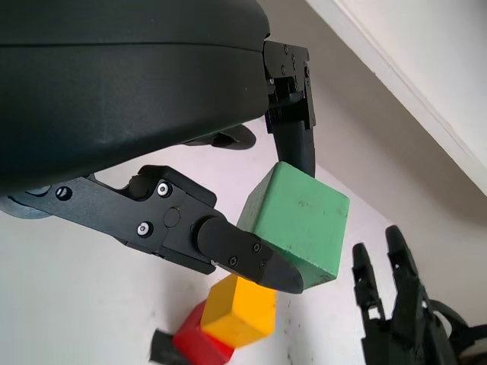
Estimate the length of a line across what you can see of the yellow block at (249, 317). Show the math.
Actual span ≈ 6.6 cm
Opposite edges: (207, 300), (274, 327)
Span in pixels = √((274 − 207)² + (327 − 300)²) = 72 px
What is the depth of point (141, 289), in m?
0.296
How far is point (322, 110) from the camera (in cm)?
67.8
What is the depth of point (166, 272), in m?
0.322
